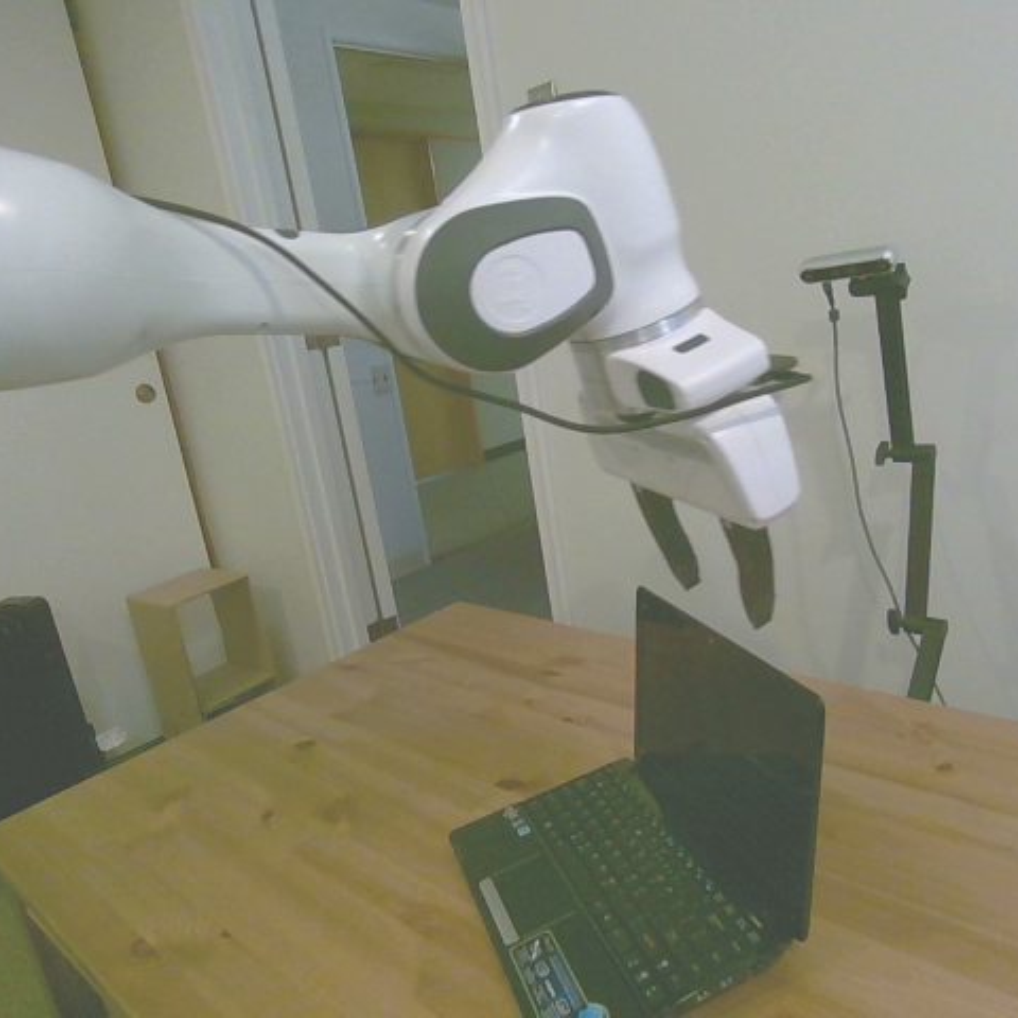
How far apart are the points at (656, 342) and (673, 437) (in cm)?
6.6
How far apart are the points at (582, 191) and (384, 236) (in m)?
0.131
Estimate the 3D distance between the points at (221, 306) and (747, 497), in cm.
31.6
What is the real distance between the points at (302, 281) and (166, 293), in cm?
8.8
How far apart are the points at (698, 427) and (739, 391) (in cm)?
3.2
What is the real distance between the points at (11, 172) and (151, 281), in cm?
7.6
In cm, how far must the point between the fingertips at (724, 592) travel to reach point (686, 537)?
5.2
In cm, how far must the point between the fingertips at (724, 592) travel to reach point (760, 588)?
5.6
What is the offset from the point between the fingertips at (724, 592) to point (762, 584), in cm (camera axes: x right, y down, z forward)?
1.7, -1.1, -5.4
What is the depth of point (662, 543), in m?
0.636
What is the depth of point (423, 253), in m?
0.426
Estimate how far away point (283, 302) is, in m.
0.495
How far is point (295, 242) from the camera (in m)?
0.495
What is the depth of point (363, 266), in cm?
51.4
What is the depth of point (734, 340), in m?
0.479
